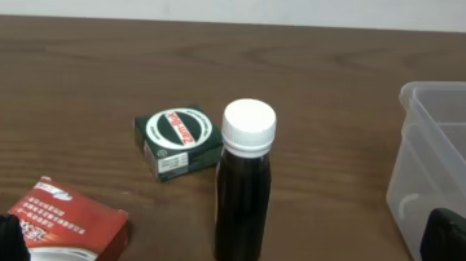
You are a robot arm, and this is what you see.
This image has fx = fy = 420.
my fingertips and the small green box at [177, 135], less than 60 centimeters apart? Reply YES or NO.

YES

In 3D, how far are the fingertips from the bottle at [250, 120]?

about 13.6 centimeters

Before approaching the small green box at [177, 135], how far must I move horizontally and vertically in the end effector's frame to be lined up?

left: 3.0 centimeters, then down: 12.0 centimeters

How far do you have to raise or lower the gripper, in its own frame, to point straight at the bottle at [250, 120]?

down: 4.6 centimeters

